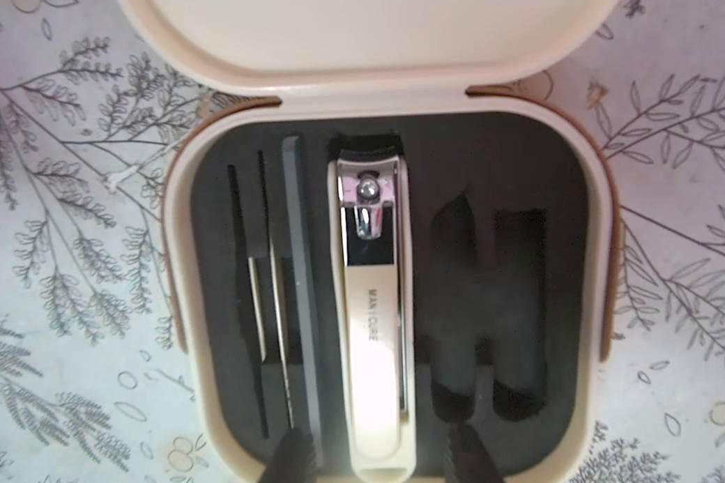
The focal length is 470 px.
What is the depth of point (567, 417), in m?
0.13
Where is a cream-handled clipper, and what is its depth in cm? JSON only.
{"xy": [368, 178], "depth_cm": 11.1}
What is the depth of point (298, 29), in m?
0.10
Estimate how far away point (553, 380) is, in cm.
13.0
